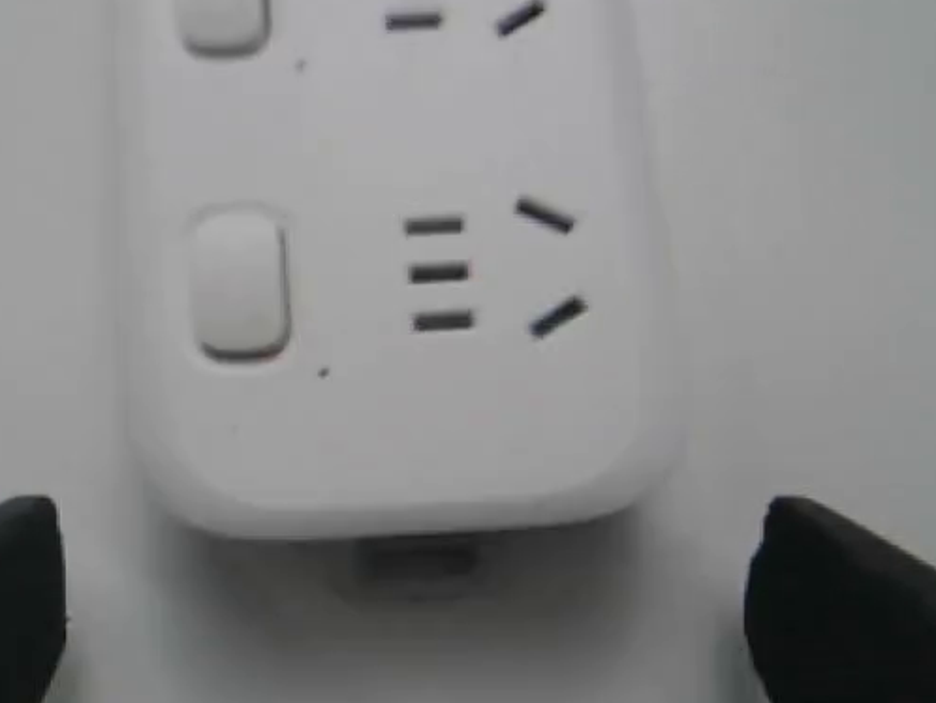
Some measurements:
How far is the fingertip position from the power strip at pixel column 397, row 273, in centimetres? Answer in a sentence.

The straight-line distance between the gripper tips and the power strip at pixel column 397, row 273 is 4.3 centimetres.

